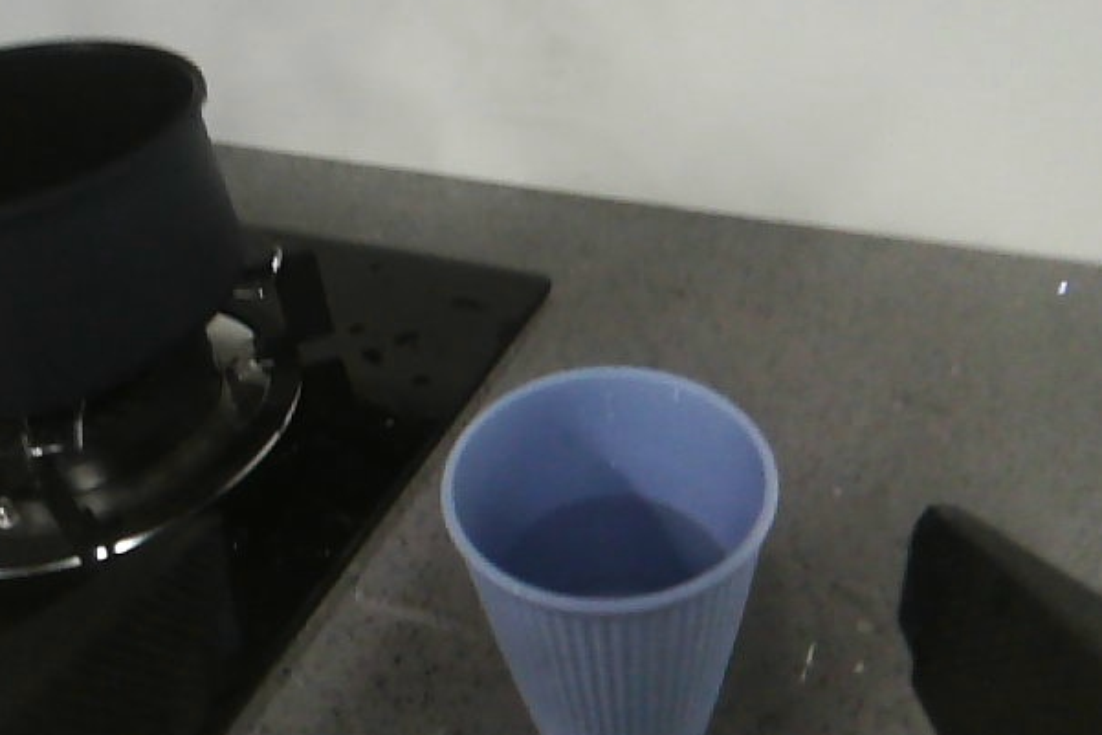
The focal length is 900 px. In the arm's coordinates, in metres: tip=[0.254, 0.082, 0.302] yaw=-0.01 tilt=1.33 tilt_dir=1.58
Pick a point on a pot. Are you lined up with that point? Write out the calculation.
Pot: at (94, 224)
Where the gripper would land if it went straight down: below the image
Offset right in the image ~ -0.155 m
Offset up in the image ~ 0.182 m
Image right, in the arm's axes = (cos(yaw), sin(yaw)) = (cos(-0.01), sin(-0.01)) = (1.000, -0.010)
Image up, in the arm's axes = (-sin(yaw), cos(yaw)) = (0.010, 1.000)
Move = offset right * image right + offset up * image up = -0.155 * (1.000, -0.010) + 0.182 * (0.010, 1.000) = (-0.153, 0.184) m
Goal = tip + move = (0.254, 0.082) + (-0.153, 0.184) = (0.101, 0.266) m
Length of the move = sqrt((-0.153)**2 + 0.184**2) = 0.239 m
Lined up (within 0.02 m)? 0.239 >= 0.02, so no
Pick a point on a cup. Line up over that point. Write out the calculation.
Cup: at (617, 684)
Where the gripper would land if it went straight down: below the image
Offset right in the image ~ 0.002 m
Offset up in the image ~ 0.049 m
Image right, in the arm's axes = (cos(yaw), sin(yaw)) = (cos(-0.01), sin(-0.01)) = (1.000, -0.010)
Image up, in the arm's axes = (-sin(yaw), cos(yaw)) = (0.010, 1.000)
Move = offset right * image right + offset up * image up = 0.002 * (1.000, -0.010) + 0.049 * (0.010, 1.000) = (0.002, 0.049) m
Goal = tip + move = (0.254, 0.082) + (0.002, 0.049) = (0.256, 0.131) m
Length of the move = sqrt(0.002**2 + 0.049**2) = 0.049 m
Lined up already (within 0.02 m)? 0.049 >= 0.02, so no
